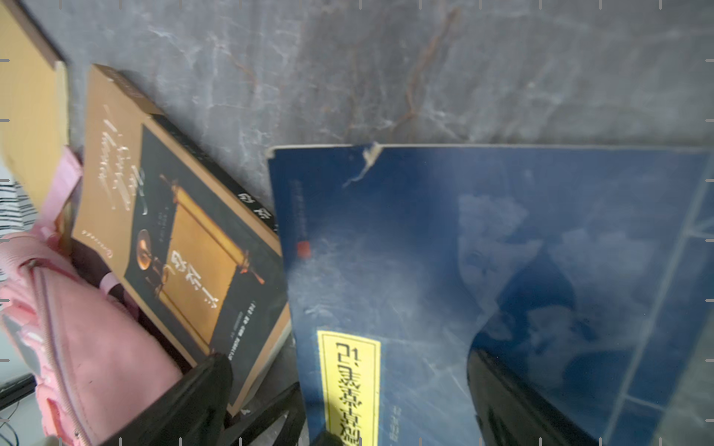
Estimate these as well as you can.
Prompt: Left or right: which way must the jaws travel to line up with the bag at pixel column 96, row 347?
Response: Left.

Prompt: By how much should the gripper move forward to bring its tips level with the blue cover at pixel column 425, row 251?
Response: Around 1.2 cm.

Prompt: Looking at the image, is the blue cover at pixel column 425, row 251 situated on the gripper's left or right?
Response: Right.

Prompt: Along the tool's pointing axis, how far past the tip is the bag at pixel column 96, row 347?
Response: Around 7.5 cm.

